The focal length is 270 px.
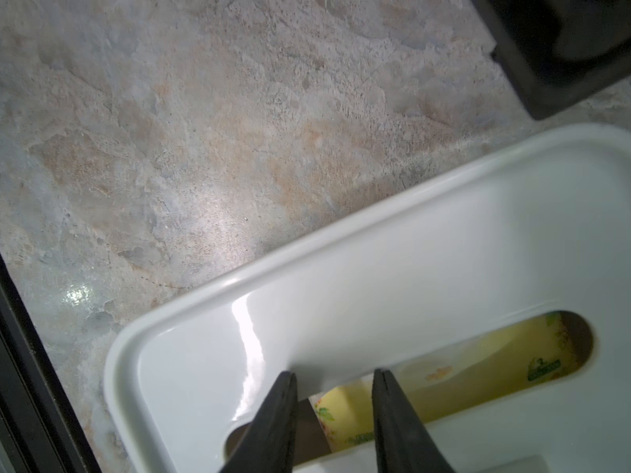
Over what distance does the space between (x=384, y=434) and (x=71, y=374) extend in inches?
9.78

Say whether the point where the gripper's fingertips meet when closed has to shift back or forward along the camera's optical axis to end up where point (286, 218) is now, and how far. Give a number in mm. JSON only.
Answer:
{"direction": "forward", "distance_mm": 74}

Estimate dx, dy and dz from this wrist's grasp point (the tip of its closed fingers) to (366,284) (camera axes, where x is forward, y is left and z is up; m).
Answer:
(0.006, -0.014, 0.032)

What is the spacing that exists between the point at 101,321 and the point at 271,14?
0.739 ft

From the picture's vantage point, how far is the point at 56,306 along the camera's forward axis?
20.6 centimetres

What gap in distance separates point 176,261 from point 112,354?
0.087 m

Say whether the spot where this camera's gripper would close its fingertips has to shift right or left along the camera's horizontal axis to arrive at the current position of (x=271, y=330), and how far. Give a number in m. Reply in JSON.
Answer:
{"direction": "left", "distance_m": 0.023}

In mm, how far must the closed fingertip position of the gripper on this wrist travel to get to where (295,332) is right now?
23

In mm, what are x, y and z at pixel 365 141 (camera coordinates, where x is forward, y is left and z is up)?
(156, -31, 53)

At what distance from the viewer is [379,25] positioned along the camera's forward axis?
5.77 inches

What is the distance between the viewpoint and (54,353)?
211mm

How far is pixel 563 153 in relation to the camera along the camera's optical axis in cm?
7.6

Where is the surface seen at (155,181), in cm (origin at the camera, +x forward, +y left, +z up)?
(18.0, 10.4, 3.4)

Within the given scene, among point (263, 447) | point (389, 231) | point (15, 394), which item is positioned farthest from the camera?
point (15, 394)

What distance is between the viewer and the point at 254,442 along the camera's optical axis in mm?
66

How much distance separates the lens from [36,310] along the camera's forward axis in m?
0.209

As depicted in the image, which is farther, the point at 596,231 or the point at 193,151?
the point at 193,151

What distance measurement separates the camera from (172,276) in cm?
19.0

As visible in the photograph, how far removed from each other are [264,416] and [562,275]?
0.106 metres

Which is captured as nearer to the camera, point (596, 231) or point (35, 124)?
point (596, 231)

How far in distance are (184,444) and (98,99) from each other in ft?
0.636

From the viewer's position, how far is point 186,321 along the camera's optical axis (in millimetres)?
107

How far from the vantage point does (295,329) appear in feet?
0.349

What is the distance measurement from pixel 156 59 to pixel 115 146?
0.059 meters

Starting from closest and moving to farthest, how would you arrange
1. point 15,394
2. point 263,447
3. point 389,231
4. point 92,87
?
point 263,447 → point 389,231 → point 92,87 → point 15,394

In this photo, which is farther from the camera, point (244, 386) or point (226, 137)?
point (226, 137)

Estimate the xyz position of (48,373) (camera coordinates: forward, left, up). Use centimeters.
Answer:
(21.5, 20.2, -9.6)
